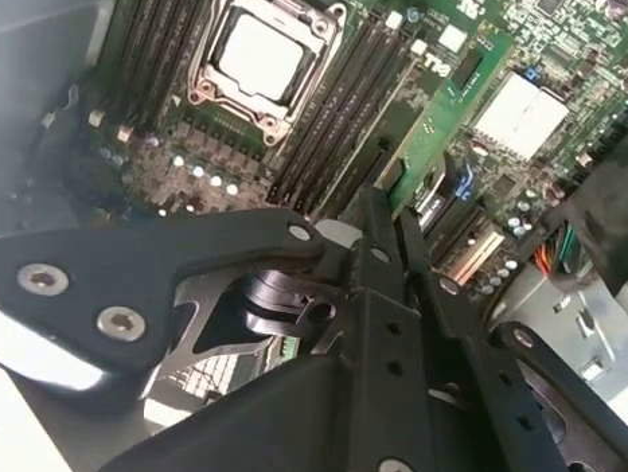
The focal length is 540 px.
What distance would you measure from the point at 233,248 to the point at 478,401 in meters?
0.052

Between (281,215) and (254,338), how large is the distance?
0.028 m

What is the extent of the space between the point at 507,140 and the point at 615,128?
0.069m

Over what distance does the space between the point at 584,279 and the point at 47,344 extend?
31.3 cm

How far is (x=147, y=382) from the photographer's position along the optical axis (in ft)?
0.246

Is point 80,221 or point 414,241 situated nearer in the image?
point 414,241

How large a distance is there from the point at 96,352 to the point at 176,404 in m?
0.257

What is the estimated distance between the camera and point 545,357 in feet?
0.379

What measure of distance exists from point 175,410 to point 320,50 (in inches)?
8.99

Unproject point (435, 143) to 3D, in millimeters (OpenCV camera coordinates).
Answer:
(38, -29, 165)

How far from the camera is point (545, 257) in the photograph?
1.149 ft

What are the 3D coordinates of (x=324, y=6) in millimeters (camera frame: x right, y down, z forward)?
(7, -136, 318)

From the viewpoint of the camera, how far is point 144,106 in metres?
0.364

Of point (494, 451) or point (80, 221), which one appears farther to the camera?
point (80, 221)

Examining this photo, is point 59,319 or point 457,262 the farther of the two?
point 457,262

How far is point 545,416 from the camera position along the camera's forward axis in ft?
0.353

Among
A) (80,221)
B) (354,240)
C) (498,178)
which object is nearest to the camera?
(354,240)

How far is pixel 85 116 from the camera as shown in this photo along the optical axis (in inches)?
14.66

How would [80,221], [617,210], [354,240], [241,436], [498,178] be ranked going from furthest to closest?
[80,221]
[498,178]
[617,210]
[354,240]
[241,436]

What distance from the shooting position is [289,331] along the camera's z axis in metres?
0.115

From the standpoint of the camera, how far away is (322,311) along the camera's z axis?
0.117 m

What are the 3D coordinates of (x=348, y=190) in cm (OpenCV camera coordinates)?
(2.5, -3.2, 37.5)

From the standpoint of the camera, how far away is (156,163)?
1.267ft
